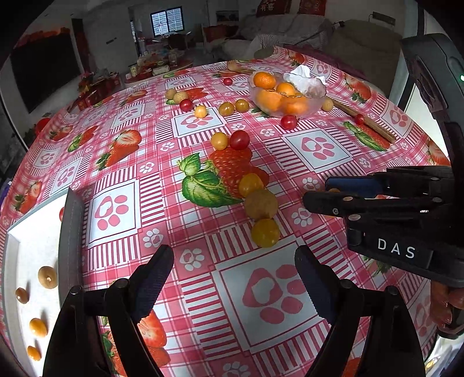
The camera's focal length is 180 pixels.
Q: Please identify which of the red cherry tomato @ (239, 140) and the orange fruit @ (264, 80) is nearest the camera.
A: the red cherry tomato
Q: In the actual world, the orange fruit @ (264, 80) is how far from the red cherry tomato @ (239, 140)?
A: about 0.130 m
Q: Hey, how wide's the red cherry tomato @ (239, 140)?
A: about 0.022 m
